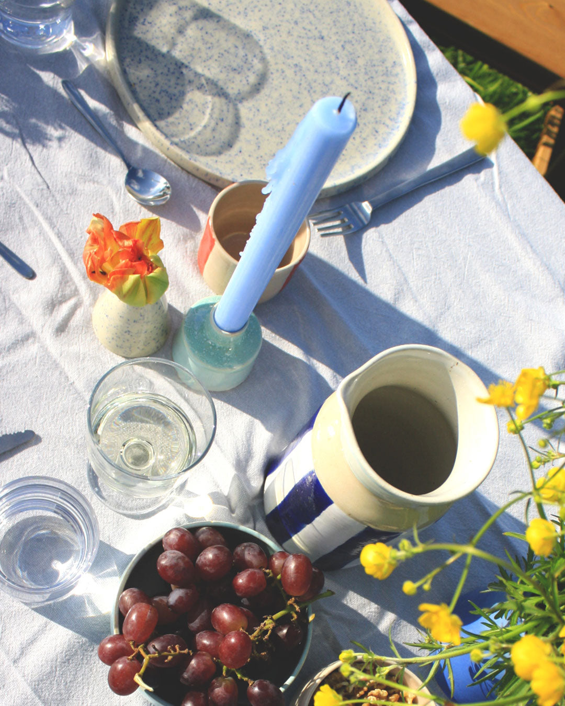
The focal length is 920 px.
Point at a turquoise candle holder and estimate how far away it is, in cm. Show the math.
Location: (215, 347)
Endpoints: (182, 322), (249, 372)
Apparent size = √((249 − 182)² + (372 − 322)²) = 84 px
Physical size ≈ 6.0 cm
Depth = focal length × physical size / apparent size = 920 × 6.0 / 84 = 65.7 cm
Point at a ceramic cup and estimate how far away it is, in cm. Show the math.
Location: (236, 236)
Endpoints: (216, 196), (277, 292)
Apparent size = √((277 − 216)² + (292 − 196)²) = 114 px
Physical size ≈ 8.4 cm
Depth = focal length × physical size / apparent size = 920 × 8.4 / 114 = 67.8 cm
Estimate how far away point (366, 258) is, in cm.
76.9
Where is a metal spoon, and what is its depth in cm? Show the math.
Location: (135, 175)
Endpoints: (61, 81), (160, 204)
Apparent size = √((160 − 61)² + (204 − 81)²) = 158 px
Physical size ≈ 12.4 cm
Depth = focal length × physical size / apparent size = 920 × 12.4 / 158 = 72.2 cm
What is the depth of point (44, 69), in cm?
73.7
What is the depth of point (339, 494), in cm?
55.1
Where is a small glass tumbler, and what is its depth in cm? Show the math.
Location: (146, 433)
Endpoints: (119, 512), (170, 362)
Apparent size = √((170 − 119)² + (512 − 362)²) = 158 px
Physical size ≈ 11.1 cm
Depth = focal length × physical size / apparent size = 920 × 11.1 / 158 = 64.6 cm
